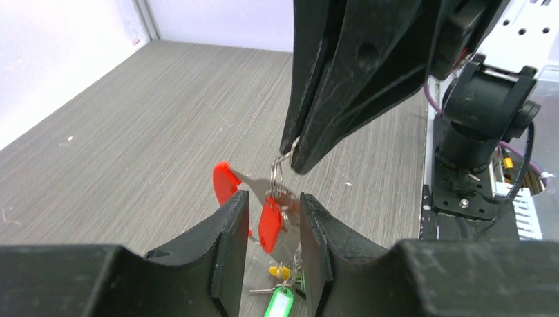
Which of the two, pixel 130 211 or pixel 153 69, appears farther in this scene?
pixel 153 69

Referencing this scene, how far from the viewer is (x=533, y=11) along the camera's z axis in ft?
0.96

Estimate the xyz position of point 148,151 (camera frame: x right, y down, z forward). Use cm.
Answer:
(-22.0, -1.2, 49.8)

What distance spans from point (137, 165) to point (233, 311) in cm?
43.8

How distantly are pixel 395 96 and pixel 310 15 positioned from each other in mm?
65

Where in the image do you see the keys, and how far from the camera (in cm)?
[278, 303], 28.9 cm

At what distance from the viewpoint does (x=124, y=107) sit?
596mm

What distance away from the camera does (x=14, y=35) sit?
54.2 cm

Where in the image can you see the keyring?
(277, 171)

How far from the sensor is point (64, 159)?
499 millimetres

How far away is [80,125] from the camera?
1.853ft

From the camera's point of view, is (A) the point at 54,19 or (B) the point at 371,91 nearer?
(B) the point at 371,91

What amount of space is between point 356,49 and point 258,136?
0.41 metres

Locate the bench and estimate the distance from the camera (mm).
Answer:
[124,133], 537 mm

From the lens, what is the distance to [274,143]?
487mm

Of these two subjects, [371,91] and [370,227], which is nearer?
[371,91]

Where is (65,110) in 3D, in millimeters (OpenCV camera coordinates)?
(-437, -98, 604)

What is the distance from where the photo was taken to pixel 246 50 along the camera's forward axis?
726 millimetres

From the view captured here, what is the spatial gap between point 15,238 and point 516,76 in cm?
63.7

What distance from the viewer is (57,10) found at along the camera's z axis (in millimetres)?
601
